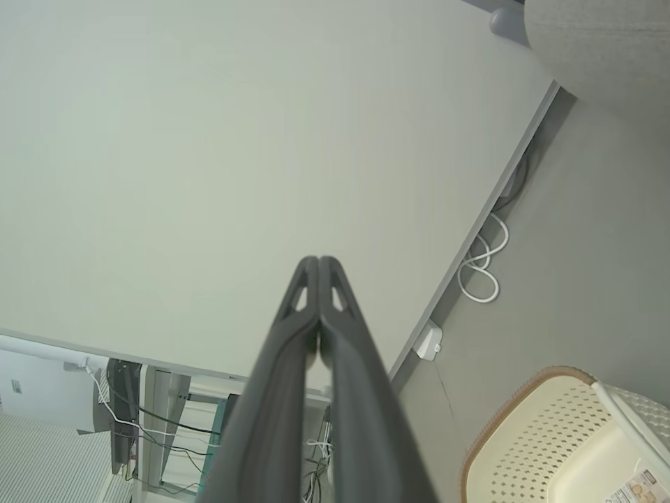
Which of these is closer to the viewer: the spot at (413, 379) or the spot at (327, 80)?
It looks like the spot at (327, 80) is nearer.
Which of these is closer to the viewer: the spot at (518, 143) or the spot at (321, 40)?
It looks like the spot at (321, 40) is nearer.
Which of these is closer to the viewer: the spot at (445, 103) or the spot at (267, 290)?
It looks like the spot at (445, 103) is nearer.
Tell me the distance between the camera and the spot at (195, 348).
Somewhere near 880 millimeters.
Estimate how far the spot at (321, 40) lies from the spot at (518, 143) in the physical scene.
Approximately 425 millimeters.
